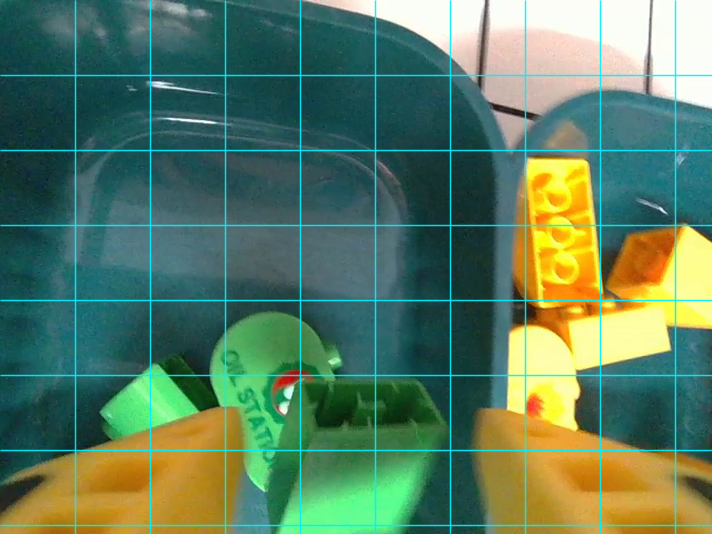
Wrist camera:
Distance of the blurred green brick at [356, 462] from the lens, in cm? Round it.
9 cm

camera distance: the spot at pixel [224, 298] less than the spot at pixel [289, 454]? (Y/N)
N

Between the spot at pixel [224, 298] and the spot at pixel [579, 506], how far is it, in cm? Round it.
15 cm

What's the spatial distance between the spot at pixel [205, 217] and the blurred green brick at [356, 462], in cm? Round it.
12 cm

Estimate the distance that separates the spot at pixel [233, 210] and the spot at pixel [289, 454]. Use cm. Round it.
11 cm

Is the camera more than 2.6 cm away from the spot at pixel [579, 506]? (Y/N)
Y

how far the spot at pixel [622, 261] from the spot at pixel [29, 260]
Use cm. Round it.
25 cm

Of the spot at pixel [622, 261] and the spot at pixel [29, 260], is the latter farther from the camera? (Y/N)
N

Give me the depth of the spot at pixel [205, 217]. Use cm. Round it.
18 cm

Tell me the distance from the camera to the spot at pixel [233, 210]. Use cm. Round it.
18 cm

